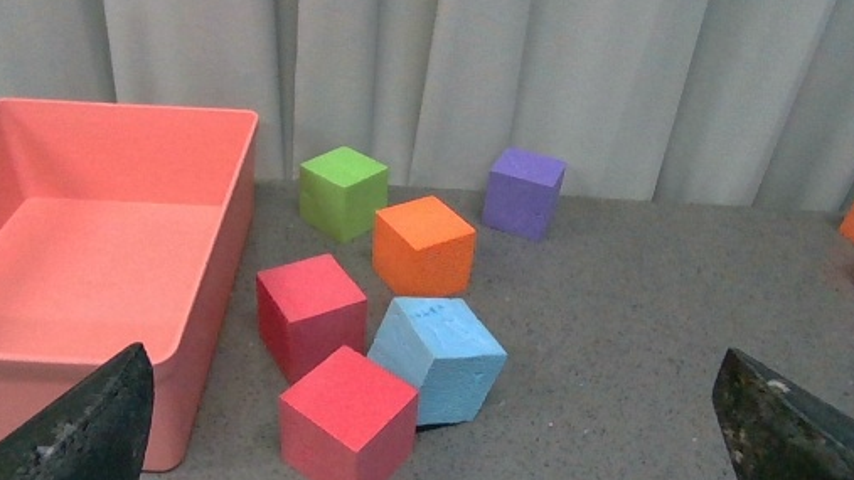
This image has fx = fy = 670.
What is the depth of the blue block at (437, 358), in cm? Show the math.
Real size ≈ 9.2 cm
Edges: (391, 301), (479, 408)
Size in the image = √((479 - 391)² + (408 - 301)²) = 139 px
Distance from the camera = focal length · real size / size in the image = 670 · 9.2 / 139 = 44.3 cm
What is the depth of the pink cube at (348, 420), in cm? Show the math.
Real size ≈ 7.8 cm
Edges: (306, 476), (386, 371)
Size in the image = √((386 - 306)² + (476 - 371)²) = 132 px
Distance from the camera = focal length · real size / size in the image = 670 · 7.8 / 132 = 39.6 cm
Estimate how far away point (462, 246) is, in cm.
54.6
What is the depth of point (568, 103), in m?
0.671
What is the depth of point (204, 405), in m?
0.453
